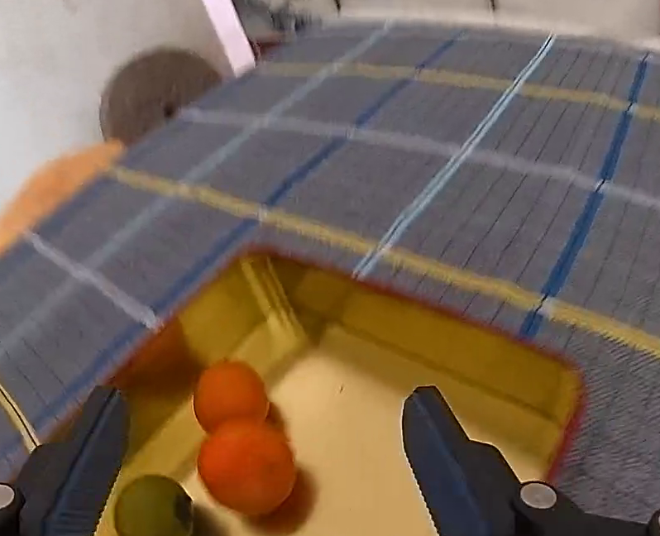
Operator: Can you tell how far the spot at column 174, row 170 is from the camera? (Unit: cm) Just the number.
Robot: 44.2
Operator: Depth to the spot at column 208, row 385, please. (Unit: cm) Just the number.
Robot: 22.1
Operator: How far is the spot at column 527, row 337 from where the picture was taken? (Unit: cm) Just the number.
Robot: 23.1
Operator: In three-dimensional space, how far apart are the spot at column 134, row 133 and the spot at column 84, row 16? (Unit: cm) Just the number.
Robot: 43.7
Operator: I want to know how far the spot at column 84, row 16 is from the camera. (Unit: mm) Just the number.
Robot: 1361
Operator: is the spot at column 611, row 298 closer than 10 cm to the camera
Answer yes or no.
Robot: no
